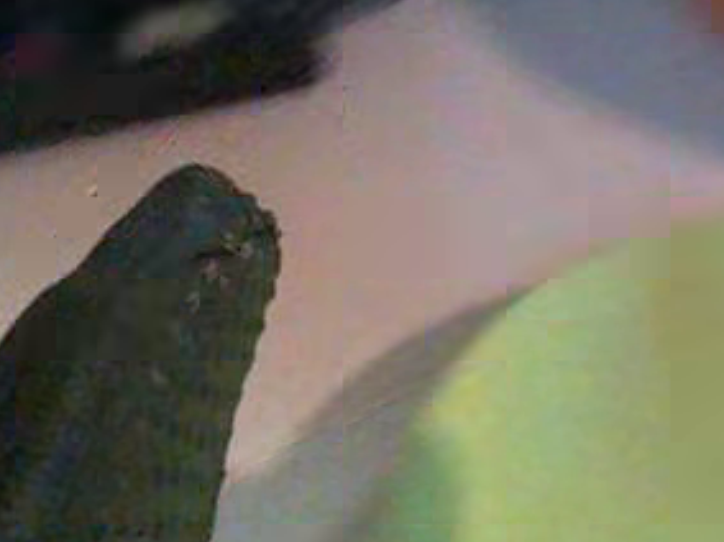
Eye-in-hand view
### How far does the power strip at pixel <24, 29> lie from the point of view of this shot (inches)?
10.7 in

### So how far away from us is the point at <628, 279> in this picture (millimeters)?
189 mm

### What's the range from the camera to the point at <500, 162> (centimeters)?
24.7 cm

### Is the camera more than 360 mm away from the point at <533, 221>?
No

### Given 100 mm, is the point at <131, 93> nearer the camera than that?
No

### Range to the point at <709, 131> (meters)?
0.237 m

